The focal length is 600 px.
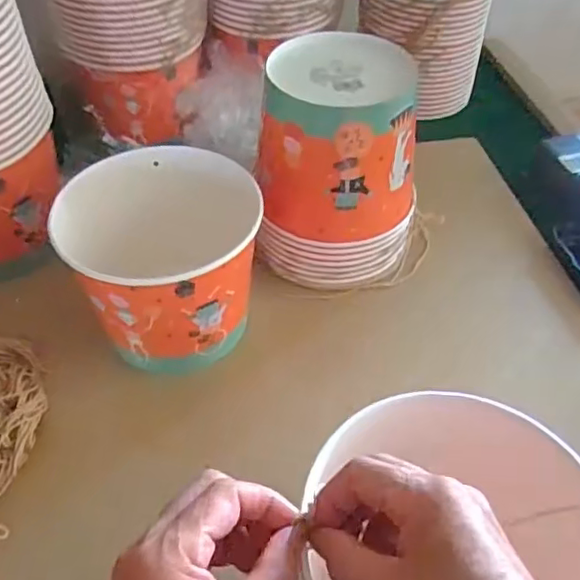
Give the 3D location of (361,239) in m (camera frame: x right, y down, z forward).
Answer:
(0.066, -0.047, 0.557)

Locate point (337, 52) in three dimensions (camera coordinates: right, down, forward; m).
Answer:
(0.042, -0.211, 0.534)

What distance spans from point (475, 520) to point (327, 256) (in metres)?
0.35

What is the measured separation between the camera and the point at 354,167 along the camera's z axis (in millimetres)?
507

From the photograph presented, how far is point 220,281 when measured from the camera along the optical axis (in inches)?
18.04

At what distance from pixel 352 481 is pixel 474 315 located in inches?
13.39

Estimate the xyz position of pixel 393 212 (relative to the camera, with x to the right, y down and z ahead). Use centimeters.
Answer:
(9.6, -7.2, 55.6)

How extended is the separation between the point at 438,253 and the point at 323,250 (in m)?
0.14

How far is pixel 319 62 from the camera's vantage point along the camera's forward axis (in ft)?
1.72

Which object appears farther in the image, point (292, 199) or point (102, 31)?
point (102, 31)

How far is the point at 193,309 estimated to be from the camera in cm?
45.9

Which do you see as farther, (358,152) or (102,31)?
(102,31)

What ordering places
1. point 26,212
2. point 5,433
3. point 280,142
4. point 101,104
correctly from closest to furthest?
point 5,433
point 280,142
point 26,212
point 101,104

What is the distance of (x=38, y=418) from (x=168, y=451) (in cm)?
10.8

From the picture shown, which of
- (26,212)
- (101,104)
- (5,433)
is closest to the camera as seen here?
(5,433)

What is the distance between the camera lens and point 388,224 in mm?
558

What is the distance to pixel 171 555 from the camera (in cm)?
24.9

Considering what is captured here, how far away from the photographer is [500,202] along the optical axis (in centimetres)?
67.4

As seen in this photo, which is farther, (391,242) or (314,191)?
(391,242)

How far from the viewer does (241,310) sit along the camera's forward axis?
1.719ft

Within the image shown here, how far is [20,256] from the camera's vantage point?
1.894 ft

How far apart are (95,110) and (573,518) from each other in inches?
23.21

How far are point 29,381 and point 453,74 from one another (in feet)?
2.10
